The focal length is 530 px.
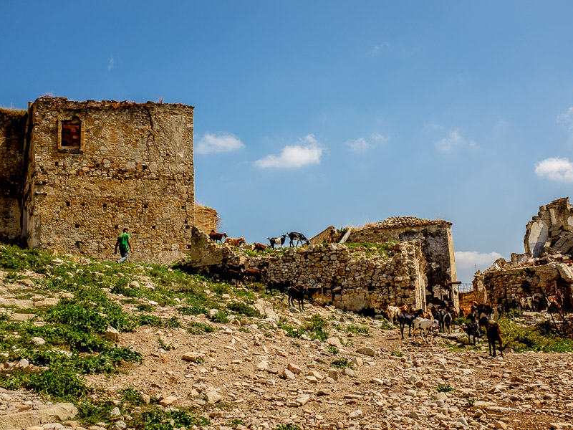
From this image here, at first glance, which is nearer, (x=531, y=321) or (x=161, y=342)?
(x=161, y=342)

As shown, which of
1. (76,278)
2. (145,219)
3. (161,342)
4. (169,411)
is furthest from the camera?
(145,219)

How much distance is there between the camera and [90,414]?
716cm

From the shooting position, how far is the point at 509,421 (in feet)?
25.6

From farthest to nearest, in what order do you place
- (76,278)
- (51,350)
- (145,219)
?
1. (145,219)
2. (76,278)
3. (51,350)

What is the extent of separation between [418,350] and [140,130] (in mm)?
14778

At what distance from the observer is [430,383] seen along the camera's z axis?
399 inches

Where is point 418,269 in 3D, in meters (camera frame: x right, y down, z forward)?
(4.85, 1.99, 19.30)

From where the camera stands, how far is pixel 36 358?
8406mm

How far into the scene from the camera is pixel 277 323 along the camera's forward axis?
14172mm

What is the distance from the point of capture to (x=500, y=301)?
23109 mm

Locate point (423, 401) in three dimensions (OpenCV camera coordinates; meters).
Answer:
(2.31, 3.14, 8.84)

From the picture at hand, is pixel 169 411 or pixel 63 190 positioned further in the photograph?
pixel 63 190

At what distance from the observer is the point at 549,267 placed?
2191 centimetres

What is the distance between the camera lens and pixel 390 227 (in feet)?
94.0

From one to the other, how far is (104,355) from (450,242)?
2322 cm

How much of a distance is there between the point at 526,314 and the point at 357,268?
6.71 m

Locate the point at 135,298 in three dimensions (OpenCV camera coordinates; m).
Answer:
(-3.94, 2.18, 13.74)

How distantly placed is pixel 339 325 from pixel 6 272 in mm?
9431

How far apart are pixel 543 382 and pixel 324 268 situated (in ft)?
32.3

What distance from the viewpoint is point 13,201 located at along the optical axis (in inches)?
883

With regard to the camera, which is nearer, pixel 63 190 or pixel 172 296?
pixel 172 296

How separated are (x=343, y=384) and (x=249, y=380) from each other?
185cm
